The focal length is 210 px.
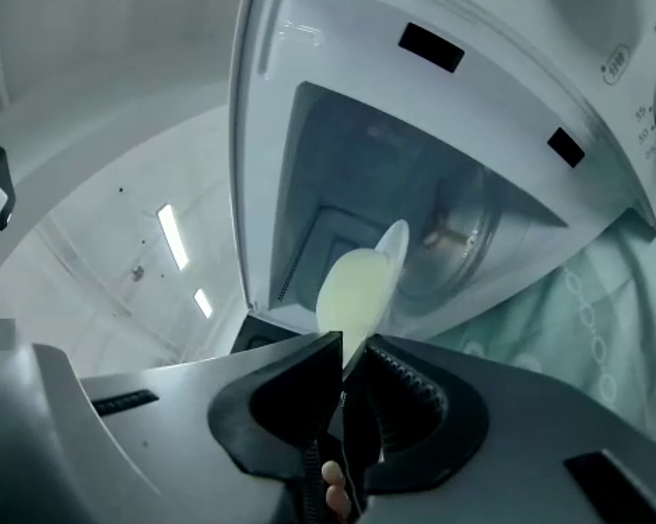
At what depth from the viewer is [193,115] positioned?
1262mm

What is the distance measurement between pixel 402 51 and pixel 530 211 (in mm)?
141

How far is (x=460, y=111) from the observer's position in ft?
0.203

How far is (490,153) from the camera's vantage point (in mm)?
71

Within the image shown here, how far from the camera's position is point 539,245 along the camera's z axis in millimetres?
111

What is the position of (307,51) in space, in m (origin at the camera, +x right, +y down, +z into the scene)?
(-0.011, -0.080, 0.059)

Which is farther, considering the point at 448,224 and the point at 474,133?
the point at 448,224

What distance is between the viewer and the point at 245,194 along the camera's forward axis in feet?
0.431

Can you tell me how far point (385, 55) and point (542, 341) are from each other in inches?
8.58

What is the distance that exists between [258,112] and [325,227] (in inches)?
14.15

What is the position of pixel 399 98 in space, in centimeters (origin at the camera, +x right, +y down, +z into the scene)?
(2.7, -6.5, 6.6)

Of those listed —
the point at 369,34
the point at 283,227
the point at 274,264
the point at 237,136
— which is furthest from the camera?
the point at 274,264

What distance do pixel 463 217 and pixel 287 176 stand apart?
191 mm

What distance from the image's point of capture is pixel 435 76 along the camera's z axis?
0.179 feet

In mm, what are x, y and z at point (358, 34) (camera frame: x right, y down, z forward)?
(8, -81, 50)

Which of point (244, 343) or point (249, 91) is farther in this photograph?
point (244, 343)

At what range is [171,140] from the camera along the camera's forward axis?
7.802 ft

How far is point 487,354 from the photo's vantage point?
0.565 ft

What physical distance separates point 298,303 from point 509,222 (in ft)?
0.923

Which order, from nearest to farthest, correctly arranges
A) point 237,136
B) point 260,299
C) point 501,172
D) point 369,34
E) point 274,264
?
point 369,34
point 501,172
point 237,136
point 274,264
point 260,299

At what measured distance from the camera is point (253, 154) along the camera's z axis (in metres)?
0.105

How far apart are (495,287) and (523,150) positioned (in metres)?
0.130

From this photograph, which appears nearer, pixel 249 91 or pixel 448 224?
pixel 249 91
